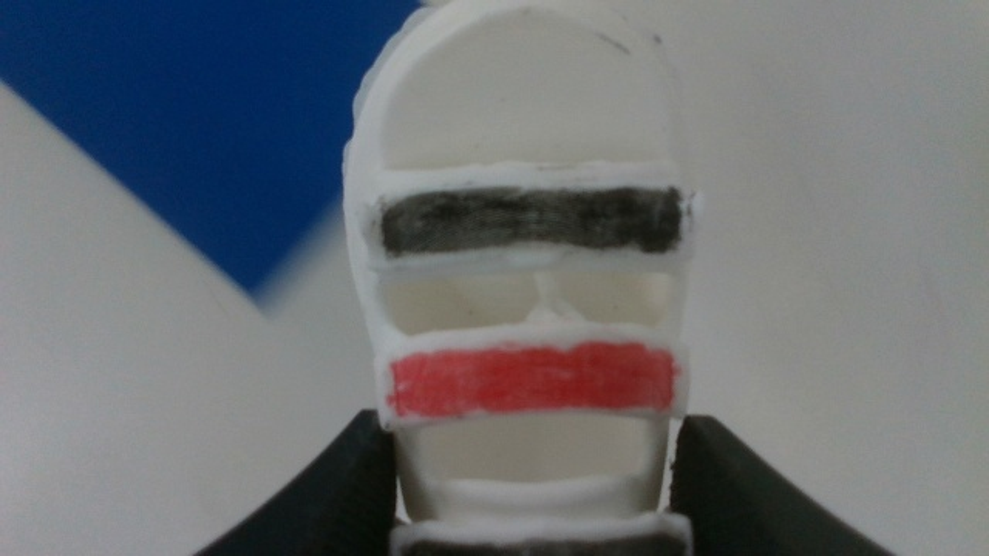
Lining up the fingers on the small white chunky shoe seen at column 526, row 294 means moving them 0.2 centimeters left and 3.7 centimeters up.
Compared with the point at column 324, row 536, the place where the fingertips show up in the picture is higher.
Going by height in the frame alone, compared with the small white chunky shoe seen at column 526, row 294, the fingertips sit lower.
